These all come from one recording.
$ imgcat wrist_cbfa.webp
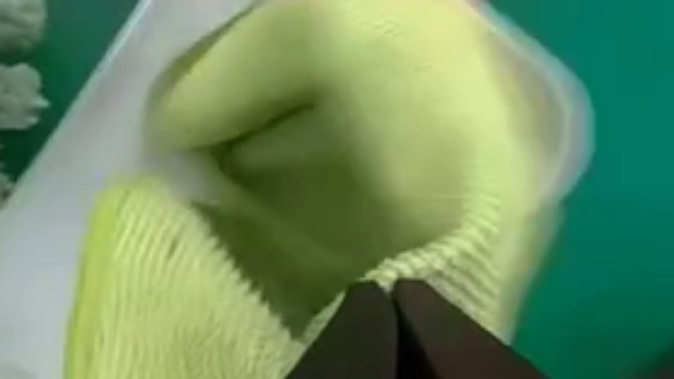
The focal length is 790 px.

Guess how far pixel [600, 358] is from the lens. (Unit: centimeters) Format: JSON {"answer_cm": 34.6}
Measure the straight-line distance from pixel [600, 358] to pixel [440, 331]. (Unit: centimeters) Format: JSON {"answer_cm": 28.5}
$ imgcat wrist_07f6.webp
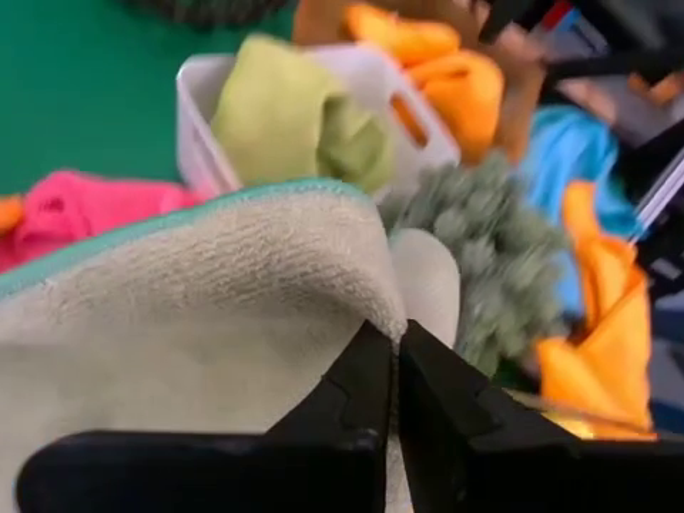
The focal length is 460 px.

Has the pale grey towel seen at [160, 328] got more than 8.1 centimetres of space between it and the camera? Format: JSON {"answer": true}
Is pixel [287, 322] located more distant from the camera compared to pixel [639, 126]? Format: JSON {"answer": false}
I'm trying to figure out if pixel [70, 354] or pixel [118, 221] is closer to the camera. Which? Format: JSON {"answer": "pixel [70, 354]"}
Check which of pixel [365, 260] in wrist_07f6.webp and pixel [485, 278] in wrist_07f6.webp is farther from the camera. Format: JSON {"answer": "pixel [485, 278] in wrist_07f6.webp"}
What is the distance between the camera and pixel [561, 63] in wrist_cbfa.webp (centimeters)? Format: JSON {"answer_cm": 33.8}
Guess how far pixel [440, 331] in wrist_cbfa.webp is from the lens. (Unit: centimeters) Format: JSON {"answer_cm": 8.7}
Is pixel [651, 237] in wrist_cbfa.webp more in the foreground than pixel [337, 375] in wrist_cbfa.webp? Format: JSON {"answer": false}
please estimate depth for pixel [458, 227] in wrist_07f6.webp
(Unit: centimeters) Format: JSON {"answer_cm": 27.7}
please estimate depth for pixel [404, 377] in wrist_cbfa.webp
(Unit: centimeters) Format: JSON {"answer_cm": 8.6}
